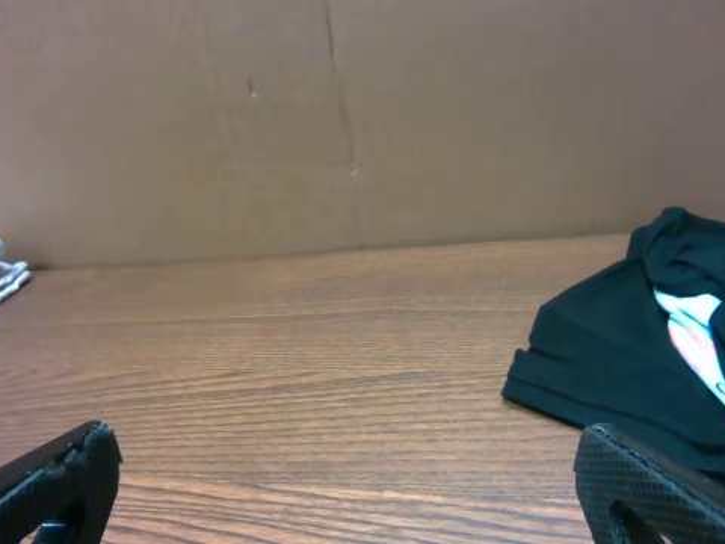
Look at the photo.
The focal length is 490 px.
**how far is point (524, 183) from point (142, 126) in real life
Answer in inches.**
About 18.6 inches.

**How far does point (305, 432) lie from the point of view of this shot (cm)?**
About 36.2 centimetres.

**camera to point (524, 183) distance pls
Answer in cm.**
About 57.9 centimetres.

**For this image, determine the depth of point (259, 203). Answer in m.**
About 0.639 metres.

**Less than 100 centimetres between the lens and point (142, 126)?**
Yep.

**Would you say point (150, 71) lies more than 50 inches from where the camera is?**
Nope.

